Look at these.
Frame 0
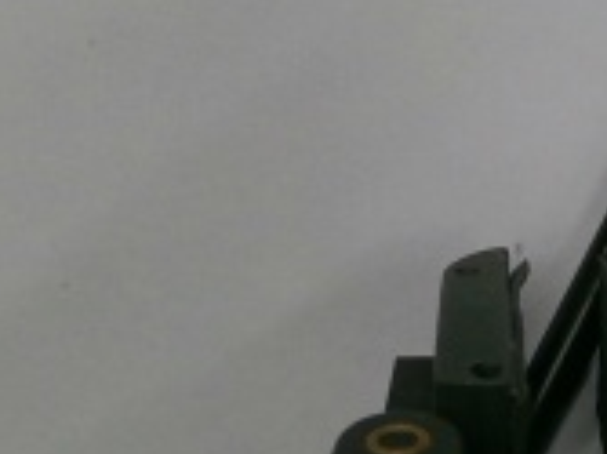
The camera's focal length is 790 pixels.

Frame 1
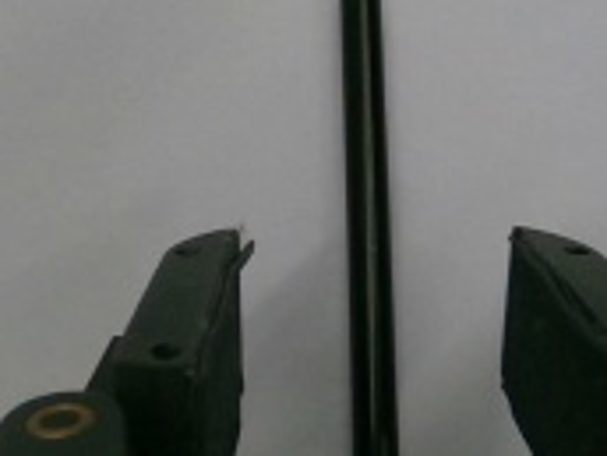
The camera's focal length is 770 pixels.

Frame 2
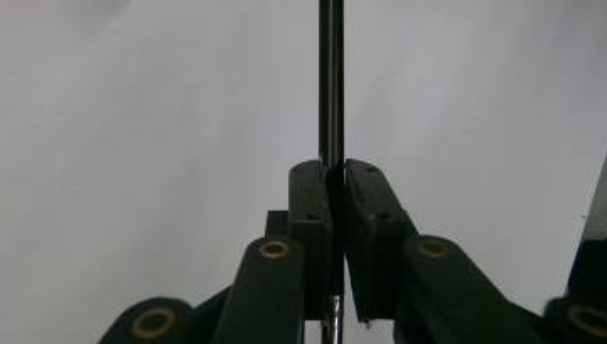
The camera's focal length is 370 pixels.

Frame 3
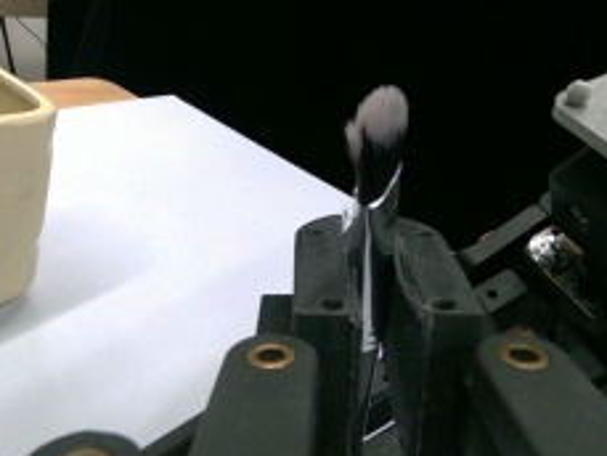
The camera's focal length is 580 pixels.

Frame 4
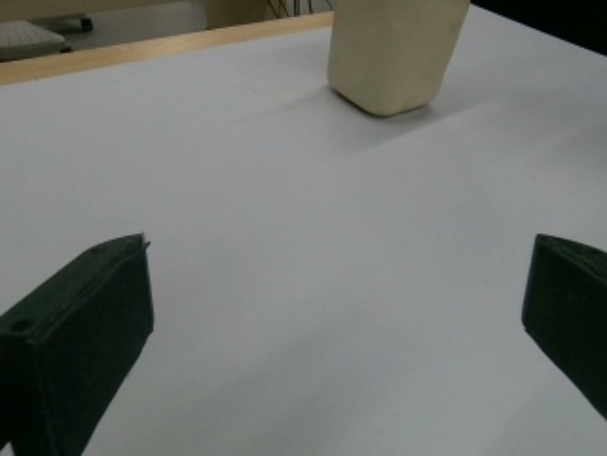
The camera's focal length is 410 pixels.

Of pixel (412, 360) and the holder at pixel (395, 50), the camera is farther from the holder at pixel (395, 50).
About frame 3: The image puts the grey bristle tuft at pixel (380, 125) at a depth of 0.081m.
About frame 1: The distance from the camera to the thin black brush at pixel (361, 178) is 0.132m.
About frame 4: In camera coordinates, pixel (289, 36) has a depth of 0.458m.
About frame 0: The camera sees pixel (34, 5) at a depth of 0.147m.
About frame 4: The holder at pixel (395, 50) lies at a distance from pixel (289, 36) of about 0.197m.
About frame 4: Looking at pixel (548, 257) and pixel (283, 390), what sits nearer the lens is pixel (548, 257).
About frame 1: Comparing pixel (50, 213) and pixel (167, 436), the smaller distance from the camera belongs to pixel (167, 436).
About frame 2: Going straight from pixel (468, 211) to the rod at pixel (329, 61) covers 0.132m.
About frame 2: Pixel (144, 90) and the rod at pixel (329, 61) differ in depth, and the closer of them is the rod at pixel (329, 61).
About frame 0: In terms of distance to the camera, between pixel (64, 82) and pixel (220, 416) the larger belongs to pixel (64, 82).
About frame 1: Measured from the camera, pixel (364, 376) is 0.125m away.
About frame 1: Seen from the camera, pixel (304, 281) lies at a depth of 0.130m.
